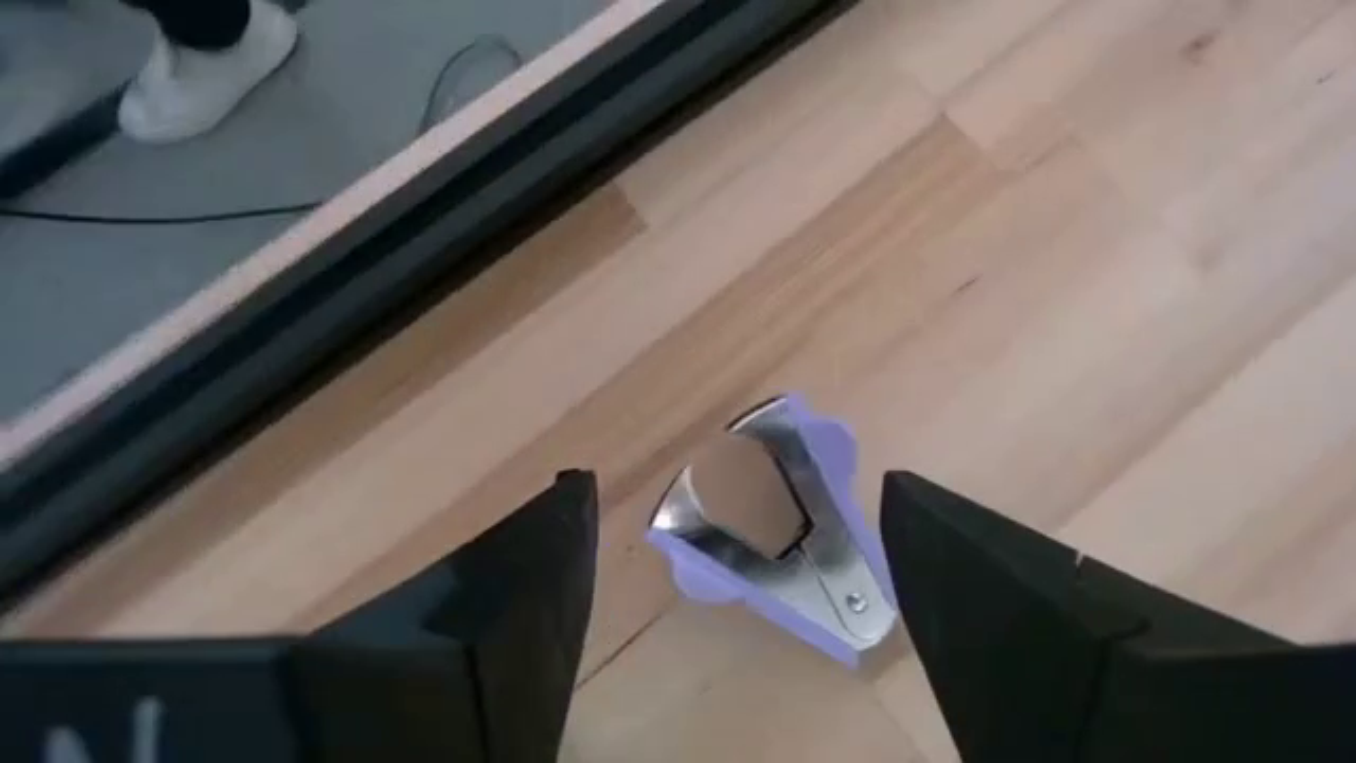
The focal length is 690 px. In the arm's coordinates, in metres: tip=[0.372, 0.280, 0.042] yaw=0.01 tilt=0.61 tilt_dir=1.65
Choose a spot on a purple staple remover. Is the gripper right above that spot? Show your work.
Purple staple remover: at (816, 590)
Going straight down, the gripper lands at: (740, 523)
Offset right in the picture: about 0.016 m
Offset up in the picture: about -0.013 m
Picture right, in the arm's axes = (cos(yaw), sin(yaw)) = (cos(0.01), sin(0.01)) = (1.000, 0.010)
Picture up, in the arm's axes = (-sin(yaw), cos(yaw)) = (-0.010, 1.000)
Move = offset right * picture right + offset up * picture up = 0.016 * (1.000, 0.010) + (-0.013) * (-0.010, 1.000) = (0.016, -0.013) m
New position = tip + move = (0.372, 0.280) + (0.016, -0.013) = (0.388, 0.267) m
Distance to move = sqrt(0.016^2 + (-0.013)^2) = 0.021 m
Lined up (within 0.02 m)? 0.021 >= 0.02, so no
